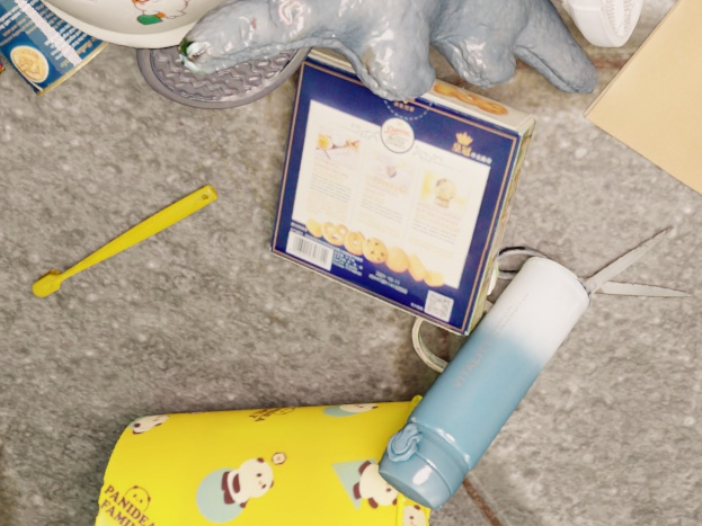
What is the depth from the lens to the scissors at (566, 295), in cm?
89.2
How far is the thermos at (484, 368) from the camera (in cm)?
80.6
